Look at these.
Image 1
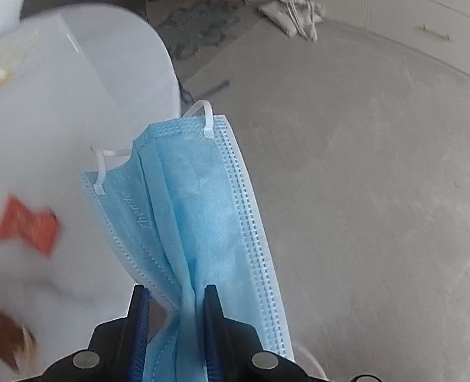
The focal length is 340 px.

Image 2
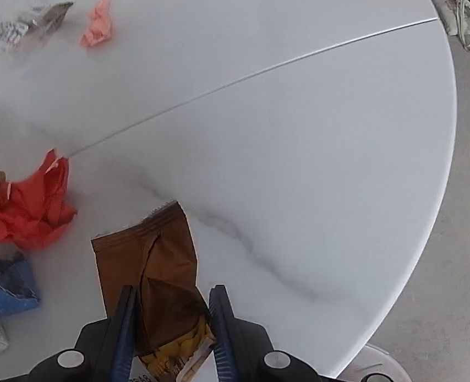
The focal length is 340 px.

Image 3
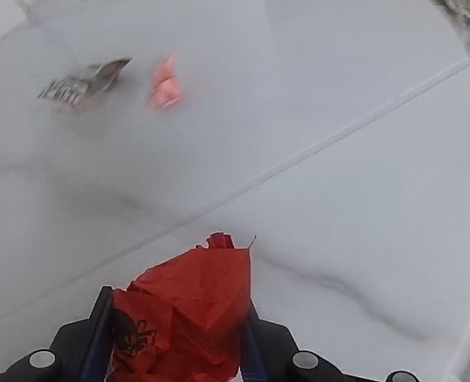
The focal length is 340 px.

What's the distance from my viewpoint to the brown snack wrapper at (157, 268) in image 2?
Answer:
approximately 12.1 cm
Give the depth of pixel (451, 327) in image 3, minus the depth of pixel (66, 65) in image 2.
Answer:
-10.7 cm
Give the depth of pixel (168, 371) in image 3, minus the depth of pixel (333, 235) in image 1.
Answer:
-96.4 cm
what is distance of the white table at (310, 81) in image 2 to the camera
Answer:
approximately 23.5 cm
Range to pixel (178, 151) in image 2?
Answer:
approximately 21.8 cm
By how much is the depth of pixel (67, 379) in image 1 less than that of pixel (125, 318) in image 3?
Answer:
4.1 cm
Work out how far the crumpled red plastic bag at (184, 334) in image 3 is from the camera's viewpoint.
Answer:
approximately 9.8 cm
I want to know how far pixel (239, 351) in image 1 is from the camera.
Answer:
approximately 7.6 cm
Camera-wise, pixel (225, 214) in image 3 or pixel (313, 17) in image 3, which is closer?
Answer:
pixel (225, 214) in image 3
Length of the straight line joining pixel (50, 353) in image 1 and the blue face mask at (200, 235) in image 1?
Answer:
approximately 22.4 cm
